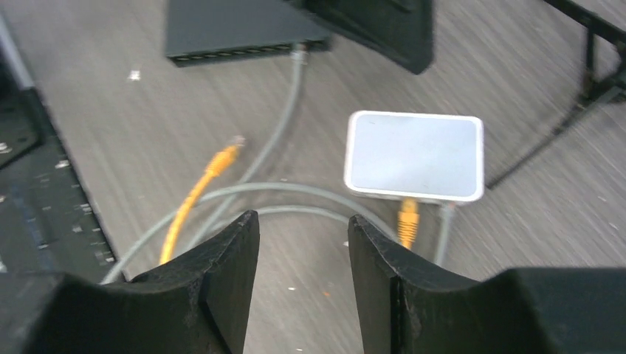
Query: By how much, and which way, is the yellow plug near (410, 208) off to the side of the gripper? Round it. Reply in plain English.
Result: That's 3 in right.
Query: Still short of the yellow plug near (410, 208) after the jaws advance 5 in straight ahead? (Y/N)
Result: N
